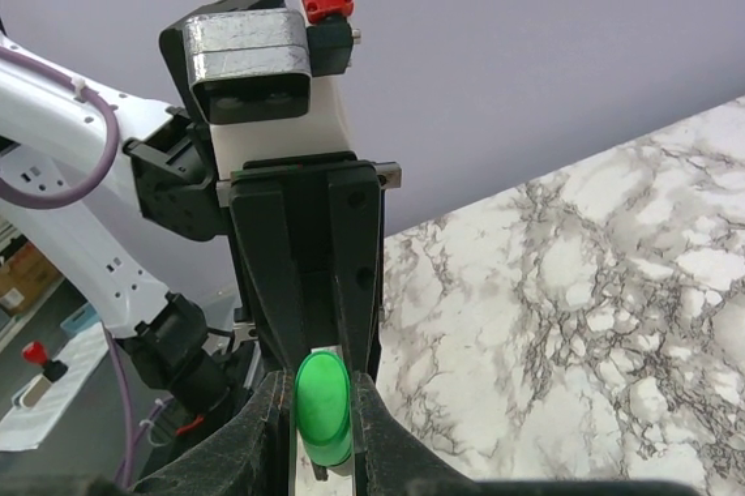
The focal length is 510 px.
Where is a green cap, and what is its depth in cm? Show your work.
Position in the image: (322, 384)
Edge pixels: (319, 351), (324, 465)
Apparent size = √((324 − 319)² + (465 − 351)²) = 114 px
Actual size ≈ 3.0 cm
Depth = focal length × actual size / apparent size = 510 × 3.0 / 114 = 13.4 cm
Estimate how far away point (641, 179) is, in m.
0.55
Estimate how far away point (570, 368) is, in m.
0.41
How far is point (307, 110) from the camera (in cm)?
20.2
